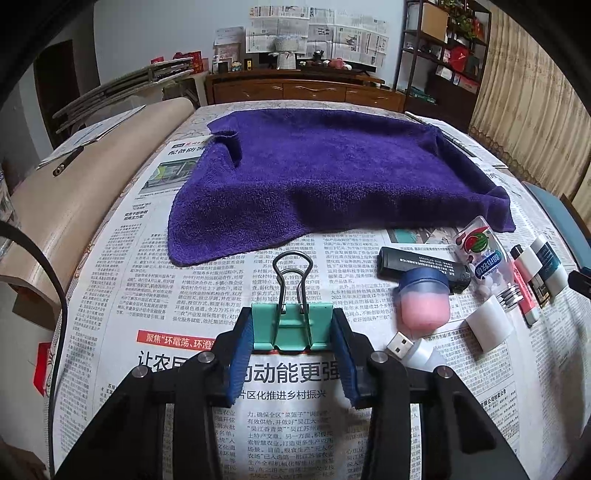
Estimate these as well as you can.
closest to lens, pixel (x=149, y=365) or pixel (x=121, y=227) ... Pixel (x=149, y=365)
pixel (x=400, y=391) depth estimate ... 0.06 m
distance between pixel (x=400, y=391) and pixel (x=416, y=119) ... 0.62 m
distance from camera to pixel (x=270, y=69) ... 1.43 m
